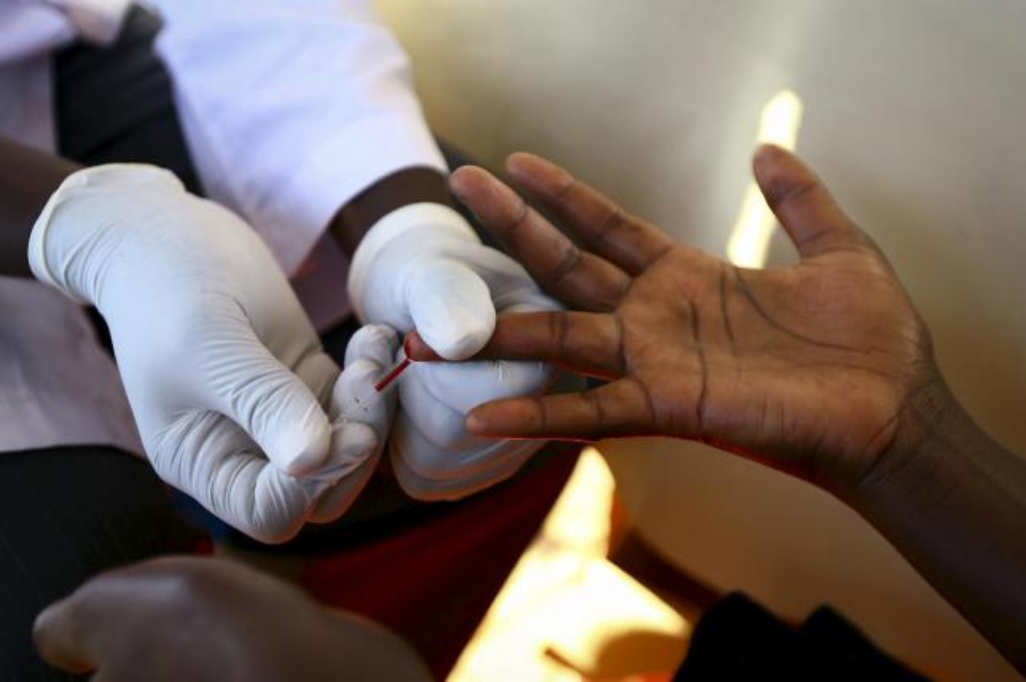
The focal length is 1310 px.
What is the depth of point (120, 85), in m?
0.65
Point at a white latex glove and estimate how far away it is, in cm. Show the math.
Position in the image: (214, 349)
Opposite edges: (74, 174), (341, 512)
Size in pixels = sqrt((341 - 74)^2 + (512 - 174)^2) = 431 px
Actual size ≈ 16.0 cm
Depth = focal length * actual size / size in pixels = 1310 * 16.0 / 431 = 48.6 cm
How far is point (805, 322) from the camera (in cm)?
51.3
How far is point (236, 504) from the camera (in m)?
0.47
